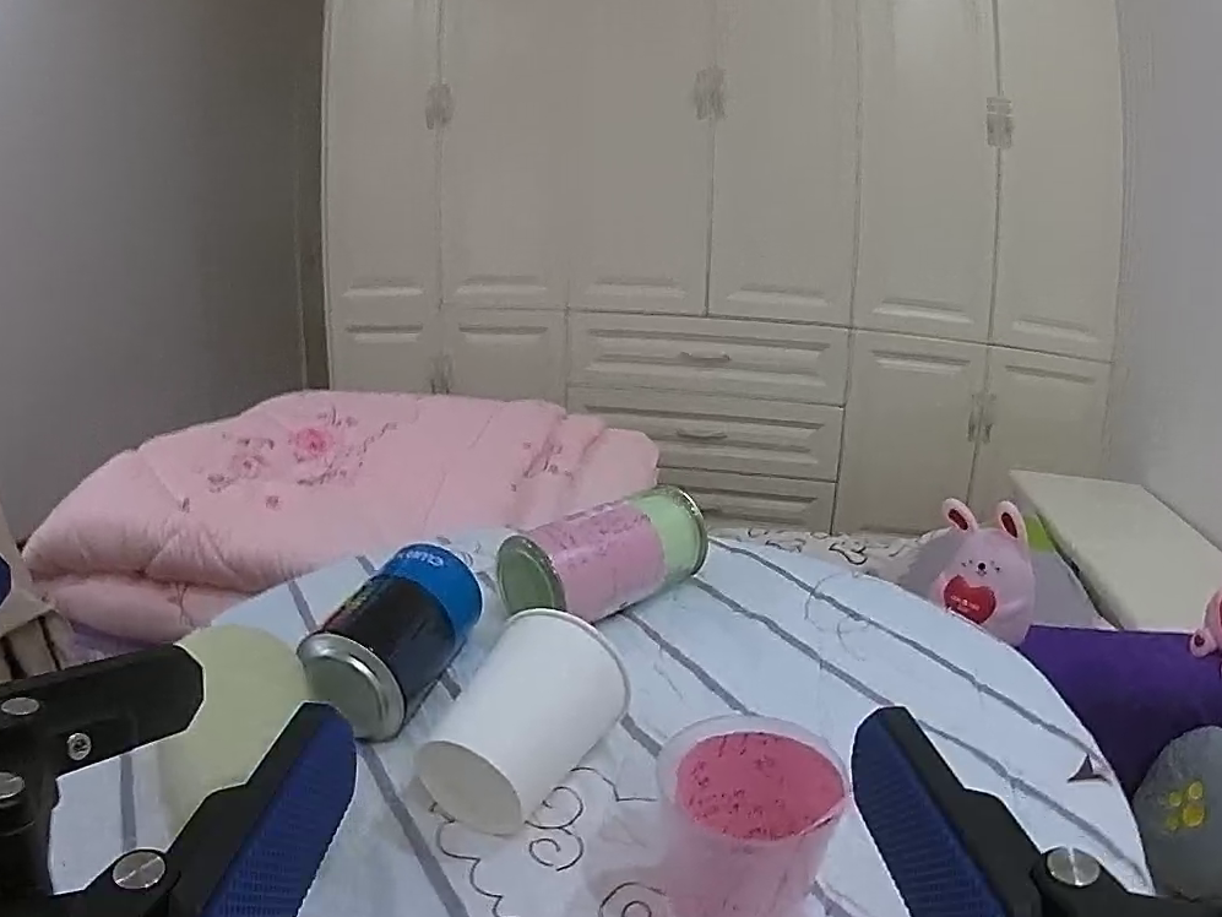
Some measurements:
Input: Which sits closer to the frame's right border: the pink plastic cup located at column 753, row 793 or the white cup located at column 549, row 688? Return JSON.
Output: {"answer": "the pink plastic cup"}
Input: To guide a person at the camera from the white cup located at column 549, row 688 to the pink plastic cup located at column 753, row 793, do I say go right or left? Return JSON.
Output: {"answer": "right"}
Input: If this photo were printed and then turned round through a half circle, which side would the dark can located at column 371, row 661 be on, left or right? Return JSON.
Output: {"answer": "right"}
